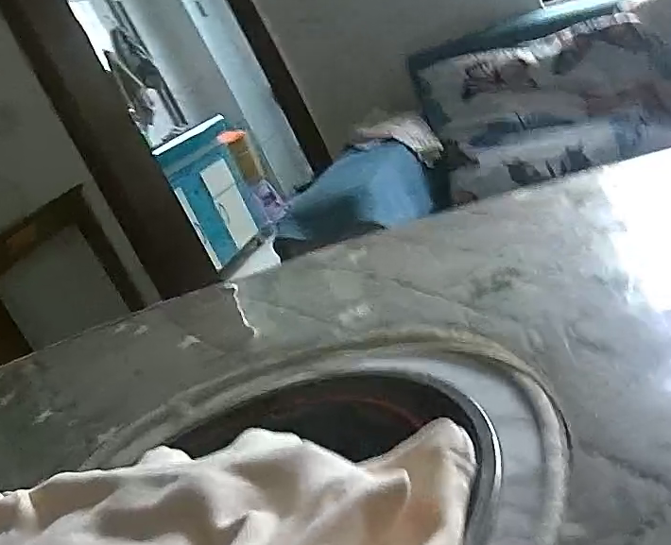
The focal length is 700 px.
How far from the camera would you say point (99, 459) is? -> about 0.42m
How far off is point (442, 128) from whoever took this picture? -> about 1.80m
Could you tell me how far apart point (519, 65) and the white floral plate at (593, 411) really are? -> This image doesn't seem to have a white floral plate in it.
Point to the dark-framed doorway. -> (125, 37)
